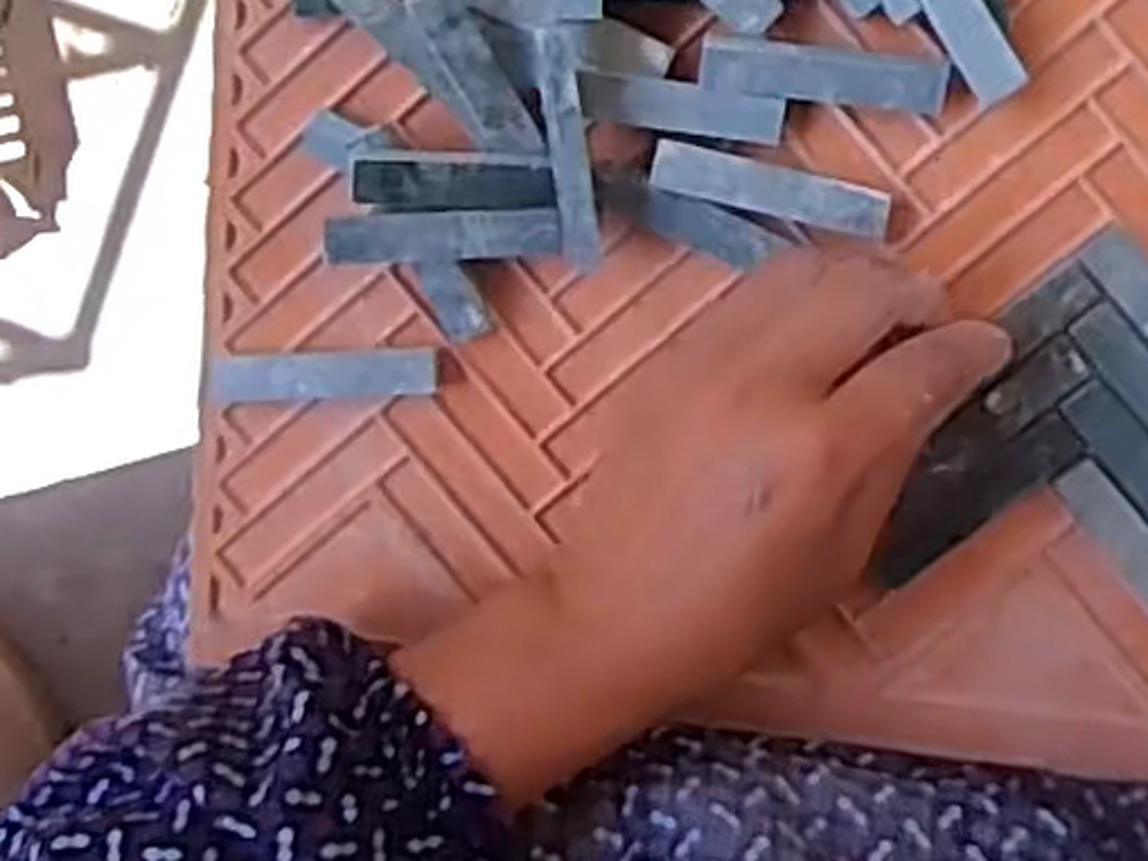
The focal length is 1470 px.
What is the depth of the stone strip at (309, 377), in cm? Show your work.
Edges: (205, 383), (441, 371)
True span ≈ 6.7 cm
Apparent span = √((441 − 205)² + (383 − 371)²) = 236 px
Depth = focal length × true span / apparent span = 1470 × 6.7 / 236 = 41.7 cm
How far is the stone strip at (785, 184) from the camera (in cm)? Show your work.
Edges: (652, 161), (889, 221)
True span ≈ 6.5 cm
Apparent span = √((889 − 652)² + (221 − 161)²) = 244 px
Depth = focal length × true span / apparent span = 1470 × 6.5 / 244 = 39.2 cm
